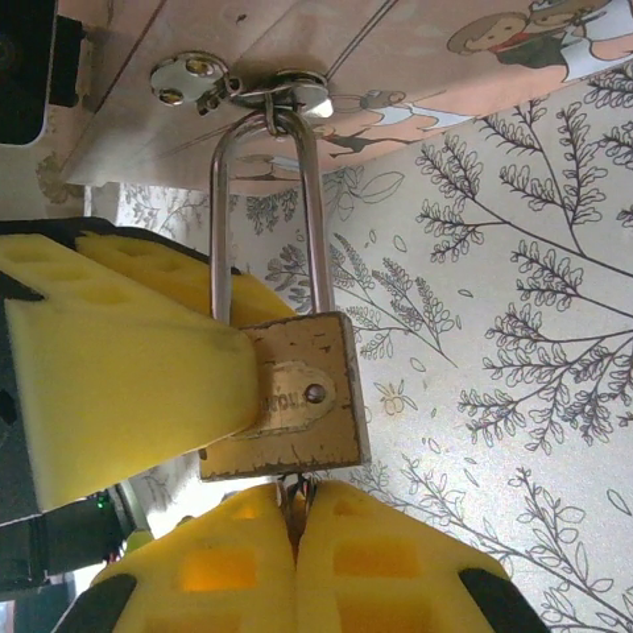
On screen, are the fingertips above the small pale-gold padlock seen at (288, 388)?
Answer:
No.
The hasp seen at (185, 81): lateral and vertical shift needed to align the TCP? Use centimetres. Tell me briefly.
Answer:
Shift 2.1cm to the left and 7.1cm up.
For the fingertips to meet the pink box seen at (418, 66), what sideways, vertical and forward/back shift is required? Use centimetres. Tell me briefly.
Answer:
Looks like 2.4cm to the right, 7.4cm up and 4.1cm forward.
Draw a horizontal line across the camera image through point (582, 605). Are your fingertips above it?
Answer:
Yes.
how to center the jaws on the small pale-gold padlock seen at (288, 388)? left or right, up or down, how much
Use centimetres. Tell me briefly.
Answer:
Approximately 0.1cm to the left and 2.6cm up.
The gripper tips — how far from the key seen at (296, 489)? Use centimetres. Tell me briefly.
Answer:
The key seen at (296, 489) is 0.7cm away.
